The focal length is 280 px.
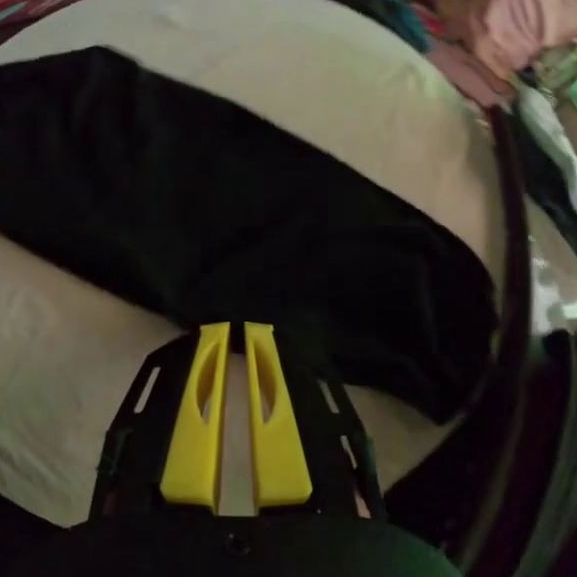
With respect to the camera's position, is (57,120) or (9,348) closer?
(9,348)

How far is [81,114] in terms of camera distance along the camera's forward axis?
27.7cm

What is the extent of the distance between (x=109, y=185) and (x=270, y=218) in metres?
0.19

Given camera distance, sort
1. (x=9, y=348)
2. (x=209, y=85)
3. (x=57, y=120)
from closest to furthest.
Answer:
(x=9, y=348) < (x=57, y=120) < (x=209, y=85)

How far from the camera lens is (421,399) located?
0.30 metres

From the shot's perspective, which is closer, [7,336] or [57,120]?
[7,336]

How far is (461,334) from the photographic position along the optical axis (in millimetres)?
330

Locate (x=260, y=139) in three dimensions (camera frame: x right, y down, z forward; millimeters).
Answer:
(-29, -191, 338)

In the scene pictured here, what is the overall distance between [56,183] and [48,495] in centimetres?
36.5

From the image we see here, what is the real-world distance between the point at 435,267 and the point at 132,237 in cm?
36.4

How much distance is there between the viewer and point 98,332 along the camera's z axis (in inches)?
9.17

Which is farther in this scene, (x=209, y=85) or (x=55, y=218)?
(x=209, y=85)

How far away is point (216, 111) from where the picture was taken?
0.34m

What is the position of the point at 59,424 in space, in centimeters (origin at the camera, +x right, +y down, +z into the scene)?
(-22.8, 13.2, 19.7)

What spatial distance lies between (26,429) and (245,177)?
1.235 ft

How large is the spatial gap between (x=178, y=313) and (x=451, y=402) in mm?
341

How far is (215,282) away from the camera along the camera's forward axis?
0.28m

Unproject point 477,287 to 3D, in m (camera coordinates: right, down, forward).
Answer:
(0.268, -0.009, 0.357)

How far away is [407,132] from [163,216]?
16.19 inches

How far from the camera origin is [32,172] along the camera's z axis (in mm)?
240

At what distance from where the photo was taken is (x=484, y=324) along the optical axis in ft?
1.13

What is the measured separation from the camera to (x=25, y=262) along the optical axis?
22.2cm

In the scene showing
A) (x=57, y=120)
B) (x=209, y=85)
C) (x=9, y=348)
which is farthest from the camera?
(x=209, y=85)
